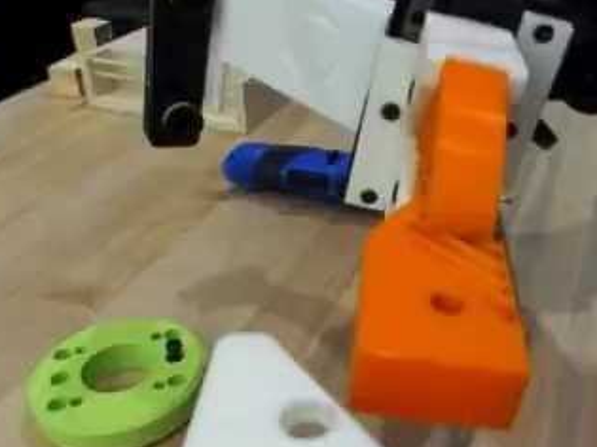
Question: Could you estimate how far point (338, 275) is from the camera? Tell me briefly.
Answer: The picture puts point (338, 275) at a depth of 47.3 centimetres.

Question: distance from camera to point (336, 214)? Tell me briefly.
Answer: Point (336, 214) lies at roughly 54.2 centimetres from the camera.

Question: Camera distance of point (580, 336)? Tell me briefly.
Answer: The range from the camera to point (580, 336) is 40.6 centimetres.

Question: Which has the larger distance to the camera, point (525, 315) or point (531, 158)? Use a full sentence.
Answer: Between point (525, 315) and point (531, 158), the greater distance from the camera belongs to point (531, 158).

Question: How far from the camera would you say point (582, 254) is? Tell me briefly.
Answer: The camera is separated from point (582, 254) by 47.9 centimetres.

